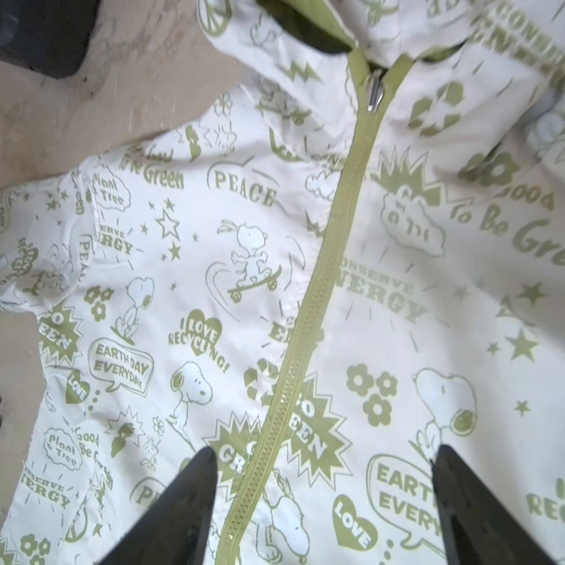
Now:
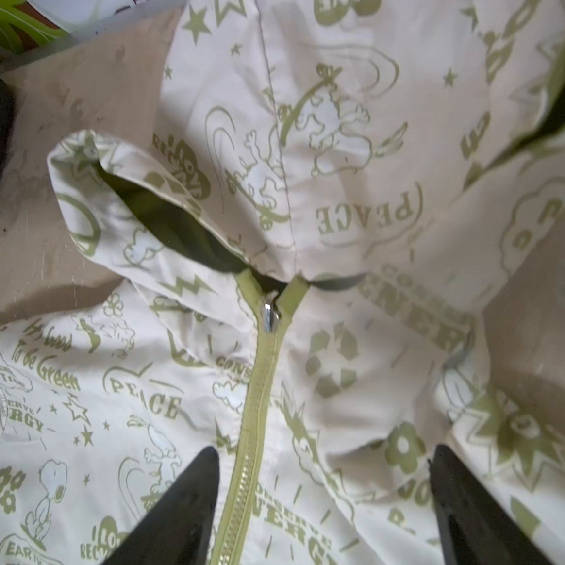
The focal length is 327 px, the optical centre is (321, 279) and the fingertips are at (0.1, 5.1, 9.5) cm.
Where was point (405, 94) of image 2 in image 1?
out of view
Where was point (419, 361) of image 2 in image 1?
[523, 88]
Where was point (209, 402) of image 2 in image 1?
[301, 196]
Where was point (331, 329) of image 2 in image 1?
[434, 94]
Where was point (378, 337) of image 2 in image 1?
[485, 78]
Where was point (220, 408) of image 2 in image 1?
[310, 201]
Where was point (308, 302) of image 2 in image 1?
[412, 76]
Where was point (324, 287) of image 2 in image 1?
[428, 60]
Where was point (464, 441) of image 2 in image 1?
[553, 164]
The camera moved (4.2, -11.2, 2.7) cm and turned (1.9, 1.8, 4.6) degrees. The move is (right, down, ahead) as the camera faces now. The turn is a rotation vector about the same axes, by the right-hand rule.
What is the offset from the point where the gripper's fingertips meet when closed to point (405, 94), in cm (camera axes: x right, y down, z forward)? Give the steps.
Same point in image 1: out of view, so can't triangulate
Depth ≈ 15.6 cm
Right of the camera ≈ 4.0 cm
Down from the camera ≈ -8.2 cm
From the fingertips = (right, down, depth) − fingertips = (4.0, -8.2, 15.6) − (0.1, 5.1, 9.5) = (3.9, -13.3, 6.1) cm
Between the fingers? no
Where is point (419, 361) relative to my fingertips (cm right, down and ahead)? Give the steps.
Same point in image 1: (523, 88)
Lens distortion: small
Without the rotation = (523, 88) rotated by (-1.9, -1.8, -4.6) degrees = (491, 91)
Shift in y = 91 − 361 = -270 px
Pixels from centre = 91 − 279 = -188 px
Depth = (focal length × move down − pixels from centre × move ahead) / shift = (327 × (-11.2) − (-188) × 2.7) / (-270) = (-3662.4 − (-507.6)) / (-270) = -3154.8 / (-270) = 11.7 cm
Right of the camera ≈ 3.5 cm
Down from the camera ≈ 2.7 cm
From the fingertips = (right, down, depth) − fingertips = (3.5, 2.7, 11.7) − (0.1, 5.1, 9.5) = (3.4, -2.4, 2.2) cm
Between the fingers? no
